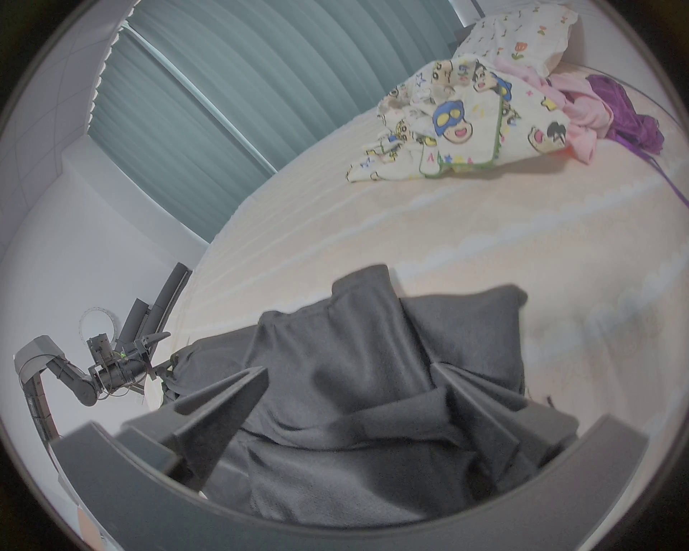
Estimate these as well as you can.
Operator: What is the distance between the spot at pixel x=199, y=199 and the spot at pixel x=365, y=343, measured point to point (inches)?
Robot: 93 inches
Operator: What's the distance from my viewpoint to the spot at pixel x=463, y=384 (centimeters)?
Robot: 6 centimeters
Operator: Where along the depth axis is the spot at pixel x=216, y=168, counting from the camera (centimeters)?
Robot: 137 centimeters
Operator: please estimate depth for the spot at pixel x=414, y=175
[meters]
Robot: 0.20 meters
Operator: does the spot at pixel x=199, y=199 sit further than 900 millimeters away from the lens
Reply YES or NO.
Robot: YES
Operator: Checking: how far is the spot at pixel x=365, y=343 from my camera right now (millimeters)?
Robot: 104 millimeters
